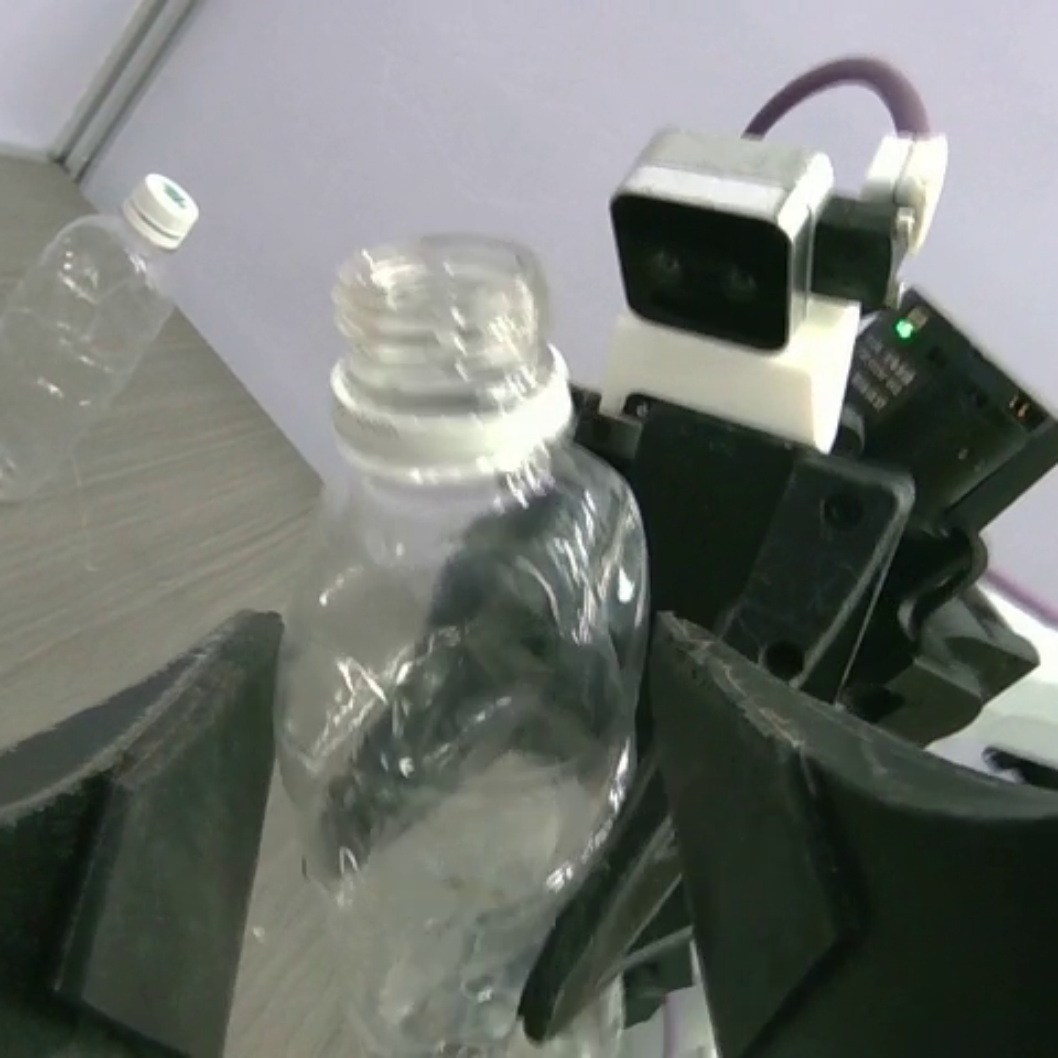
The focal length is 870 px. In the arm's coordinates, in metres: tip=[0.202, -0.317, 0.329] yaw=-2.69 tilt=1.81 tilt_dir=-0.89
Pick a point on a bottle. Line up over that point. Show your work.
Bottle: at (91, 307)
Spot straight below the gripper: below the picture
Error right in the picture ≈ -0.120 m
Error up in the picture ≈ 0.314 m
Picture right, in the arm's axes = (cos(yaw), sin(yaw)) = (cos(-2.69), sin(-2.69)) = (-0.900, -0.436)
Picture up, in the arm's axes = (-sin(yaw), cos(yaw)) = (0.436, -0.900)
Move = error right × picture right + error up × picture up = -0.120 × (-0.900, -0.436) + 0.314 × (0.436, -0.900) = (0.245, -0.230) m
Target = tip + move = (0.202, -0.317) + (0.245, -0.230) = (0.447, -0.547) m
Distance to move = √(0.245² + (-0.230)²) = 0.336 m
Already lined up (within 0.02 m)? 0.336 ≥ 0.02, so no
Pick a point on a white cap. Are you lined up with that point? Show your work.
White cap: at (159, 208)
Spot straight below the gripper: below the picture
Error right in the picture ≈ -0.120 m
Error up in the picture ≈ 0.317 m
Picture right, in the arm's axes = (cos(yaw), sin(yaw)) = (cos(-2.69), sin(-2.69)) = (-0.900, -0.436)
Picture up, in the arm's axes = (-sin(yaw), cos(yaw)) = (0.436, -0.900)
Move = error right × picture right + error up × picture up = -0.120 × (-0.900, -0.436) + 0.317 × (0.436, -0.900) = (0.246, -0.233) m
Target = tip + move = (0.202, -0.317) + (0.246, -0.233) = (0.448, -0.550) m
Distance to move = √(0.246² + (-0.233)²) = 0.339 m
Lined up (within 0.02 m)? 0.339 ≥ 0.02, so no
